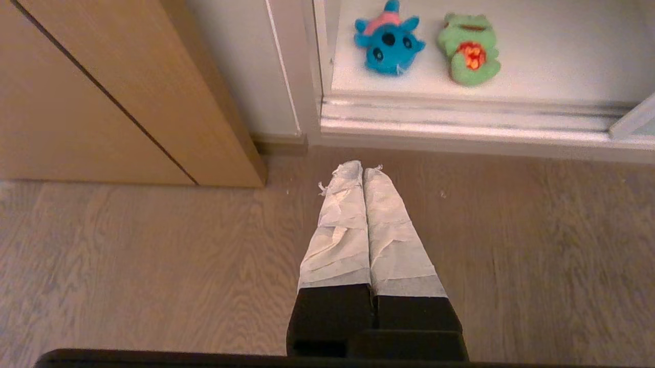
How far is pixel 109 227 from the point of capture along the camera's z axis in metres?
0.729

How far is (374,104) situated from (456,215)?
0.994 ft

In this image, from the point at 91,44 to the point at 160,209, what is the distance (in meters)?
0.434

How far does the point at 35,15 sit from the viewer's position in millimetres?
347

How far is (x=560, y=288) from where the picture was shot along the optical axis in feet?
2.088

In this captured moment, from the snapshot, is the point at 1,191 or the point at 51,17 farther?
the point at 1,191

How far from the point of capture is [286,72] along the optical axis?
1.872 feet

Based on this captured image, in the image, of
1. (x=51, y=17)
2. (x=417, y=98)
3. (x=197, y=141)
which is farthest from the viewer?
(x=417, y=98)

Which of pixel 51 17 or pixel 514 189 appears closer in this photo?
pixel 51 17

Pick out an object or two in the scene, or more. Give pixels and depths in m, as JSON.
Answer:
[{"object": "wooden floor", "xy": [128, 265], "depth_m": 0.693}]

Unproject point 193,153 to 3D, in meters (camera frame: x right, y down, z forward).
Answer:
(-0.245, -0.065, 0.600)

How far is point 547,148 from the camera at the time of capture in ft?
2.380

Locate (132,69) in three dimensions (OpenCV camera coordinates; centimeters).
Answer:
(-24.3, -14.9, 41.0)

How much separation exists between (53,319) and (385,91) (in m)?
0.835

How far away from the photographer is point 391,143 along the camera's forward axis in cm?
76.2

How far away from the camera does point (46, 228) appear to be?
73.5 centimetres

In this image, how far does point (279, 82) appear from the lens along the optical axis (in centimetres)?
58.9

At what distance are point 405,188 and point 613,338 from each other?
1.516ft
